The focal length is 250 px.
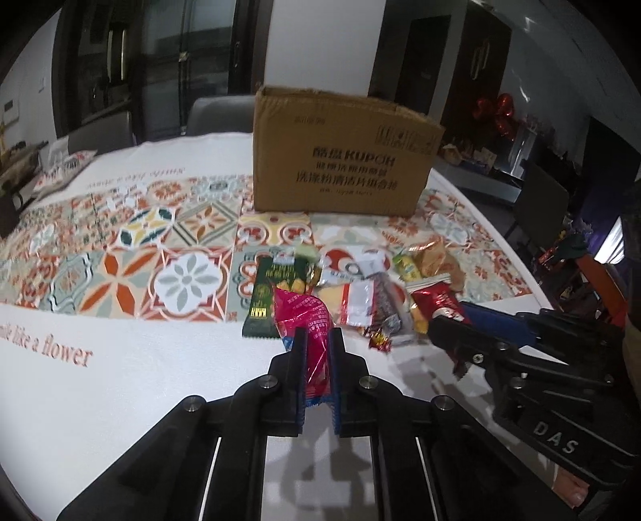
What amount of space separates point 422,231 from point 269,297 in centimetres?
24.6

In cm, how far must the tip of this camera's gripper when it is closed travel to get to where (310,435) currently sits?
8.1

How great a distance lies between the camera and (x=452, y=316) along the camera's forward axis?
124mm

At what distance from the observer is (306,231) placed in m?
0.295

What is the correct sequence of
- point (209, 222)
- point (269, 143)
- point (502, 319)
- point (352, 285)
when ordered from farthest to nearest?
point (209, 222)
point (269, 143)
point (352, 285)
point (502, 319)

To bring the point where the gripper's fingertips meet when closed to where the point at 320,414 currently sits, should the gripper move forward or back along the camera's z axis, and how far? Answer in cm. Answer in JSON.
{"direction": "forward", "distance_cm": 2.7}

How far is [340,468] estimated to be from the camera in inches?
5.12

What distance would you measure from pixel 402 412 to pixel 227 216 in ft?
0.986

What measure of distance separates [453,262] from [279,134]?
234 mm

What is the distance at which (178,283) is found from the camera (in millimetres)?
217

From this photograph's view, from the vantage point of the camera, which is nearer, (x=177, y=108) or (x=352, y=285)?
(x=352, y=285)

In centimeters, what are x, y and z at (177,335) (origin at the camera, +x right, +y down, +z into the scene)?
(-11.9, 5.3, 18.0)

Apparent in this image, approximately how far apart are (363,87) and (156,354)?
59.69 inches

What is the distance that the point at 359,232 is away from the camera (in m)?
0.308

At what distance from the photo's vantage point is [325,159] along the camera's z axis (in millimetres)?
264

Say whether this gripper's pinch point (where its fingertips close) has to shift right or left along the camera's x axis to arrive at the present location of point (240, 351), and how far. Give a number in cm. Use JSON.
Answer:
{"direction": "left", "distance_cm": 6.0}

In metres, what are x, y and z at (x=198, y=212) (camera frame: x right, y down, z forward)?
(-0.161, -0.081, 0.300)

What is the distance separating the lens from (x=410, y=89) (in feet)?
7.728

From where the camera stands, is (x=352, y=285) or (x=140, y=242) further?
(x=140, y=242)

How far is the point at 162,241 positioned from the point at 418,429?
11.96 inches

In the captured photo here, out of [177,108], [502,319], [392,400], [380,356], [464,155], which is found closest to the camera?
[392,400]

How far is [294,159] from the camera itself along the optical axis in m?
0.260

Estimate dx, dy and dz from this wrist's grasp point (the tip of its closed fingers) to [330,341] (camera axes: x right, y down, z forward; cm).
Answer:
(0.6, -0.3, -2.1)

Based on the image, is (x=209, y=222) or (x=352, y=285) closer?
(x=352, y=285)

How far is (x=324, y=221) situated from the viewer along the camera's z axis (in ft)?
1.033

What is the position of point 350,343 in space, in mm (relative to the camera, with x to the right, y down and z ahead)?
(28, 59, 200)

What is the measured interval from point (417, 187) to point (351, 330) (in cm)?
22.4
